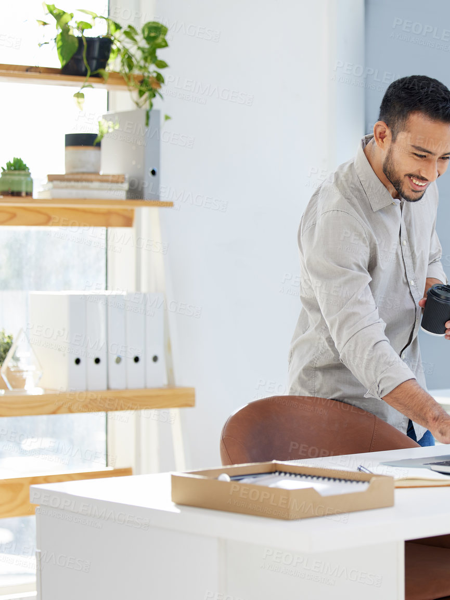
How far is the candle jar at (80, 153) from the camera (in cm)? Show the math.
Edges: (83, 133), (83, 173)
Actual size ≈ 14.5 cm
Size in the image = 173 - 133 = 40 px
Focal length ≈ 930 px
Depth = focal length * actual size / size in the image = 930 * 14.5 / 40 = 337.1 cm
